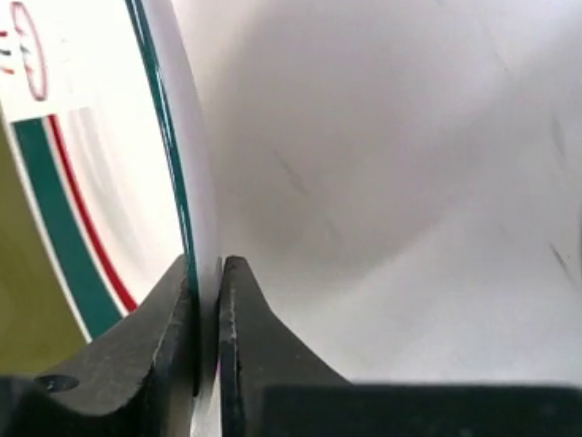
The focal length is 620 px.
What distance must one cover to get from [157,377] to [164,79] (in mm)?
57

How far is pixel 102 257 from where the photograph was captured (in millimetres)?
237

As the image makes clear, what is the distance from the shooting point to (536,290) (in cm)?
21.7

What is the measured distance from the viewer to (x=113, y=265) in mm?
234

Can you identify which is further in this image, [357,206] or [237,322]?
[357,206]

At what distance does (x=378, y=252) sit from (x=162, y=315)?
16.4 centimetres

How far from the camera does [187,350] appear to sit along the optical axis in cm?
11.6

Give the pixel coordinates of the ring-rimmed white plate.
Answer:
(80, 100)

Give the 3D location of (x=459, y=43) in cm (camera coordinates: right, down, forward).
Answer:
(6.3, -6.6, 23.8)

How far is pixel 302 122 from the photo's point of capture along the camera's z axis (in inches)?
11.42

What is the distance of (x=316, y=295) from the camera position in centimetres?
28.4

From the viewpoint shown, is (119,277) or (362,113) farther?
(362,113)

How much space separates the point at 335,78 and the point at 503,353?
5.25 inches

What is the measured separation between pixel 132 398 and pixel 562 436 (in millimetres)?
50

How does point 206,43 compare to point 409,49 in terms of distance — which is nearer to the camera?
point 409,49

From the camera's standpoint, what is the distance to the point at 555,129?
214 mm

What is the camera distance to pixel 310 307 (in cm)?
28.7

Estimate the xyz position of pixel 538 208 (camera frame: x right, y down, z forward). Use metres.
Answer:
(0.083, -0.004, 0.217)
